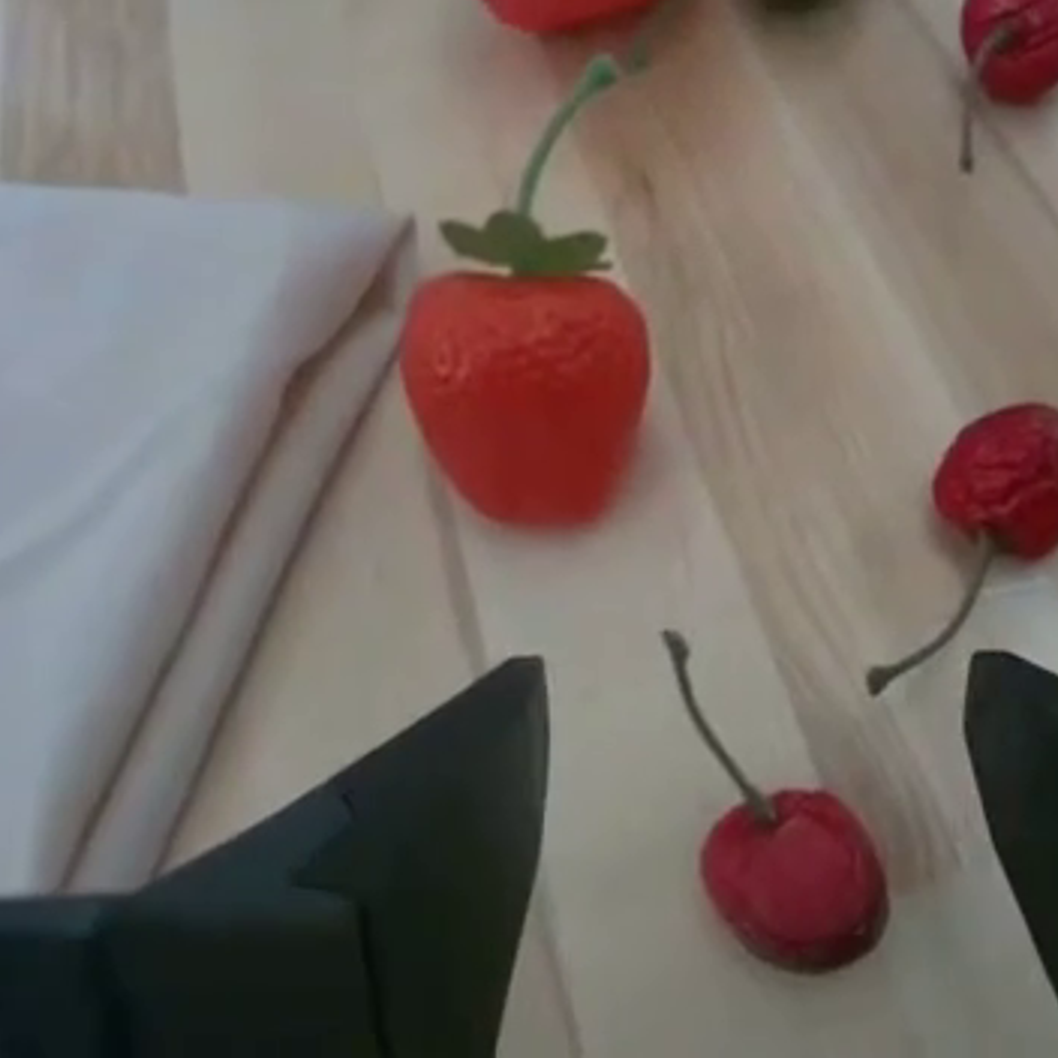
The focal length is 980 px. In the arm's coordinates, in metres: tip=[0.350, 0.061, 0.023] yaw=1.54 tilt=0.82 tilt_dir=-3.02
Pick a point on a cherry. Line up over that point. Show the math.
Cherry: at (791, 873)
Going straight down, the gripper lands at: (782, 757)
Gap right in the image ~ 0.001 m
Gap up in the image ~ -0.017 m
Image right, in the arm's axes = (cos(yaw), sin(yaw)) = (cos(1.54), sin(1.54)) = (0.031, 1.000)
Image up, in the arm's axes = (-sin(yaw), cos(yaw)) = (-1.000, 0.031)
Move = gap right * image right + gap up * image up = 0.001 * (0.031, 1.000) + (-0.017) * (-1.000, 0.031) = (0.017, 0.000) m
Target = tip + move = (0.350, 0.061) + (0.017, 0.000) = (0.367, 0.061) m
Length of the move = sqrt(0.017**2 + 0.000**2) = 0.017 m
Lined up to begin with (within 0.02 m)? 0.017 < 0.02, so yes
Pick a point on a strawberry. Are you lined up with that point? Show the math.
Strawberry: at (527, 383)
Going straight down, the gripper lands at: (782, 757)
Gap right in the image ~ -0.034 m
Gap up in the image ~ 0.049 m
Image right, in the arm's axes = (cos(yaw), sin(yaw)) = (cos(1.54), sin(1.54)) = (0.031, 1.000)
Image up, in the arm's axes = (-sin(yaw), cos(yaw)) = (-1.000, 0.031)
Move = gap right * image right + gap up * image up = -0.034 * (0.031, 1.000) + 0.049 * (-1.000, 0.031) = (-0.050, -0.032) m
Target = tip + move = (0.350, 0.061) + (-0.050, -0.032) = (0.300, 0.029) m
Length of the move = sqrt((-0.050)**2 + (-0.032)**2) = 0.059 m
Lined up (within 0.02 m)? 0.059 >= 0.02, so no
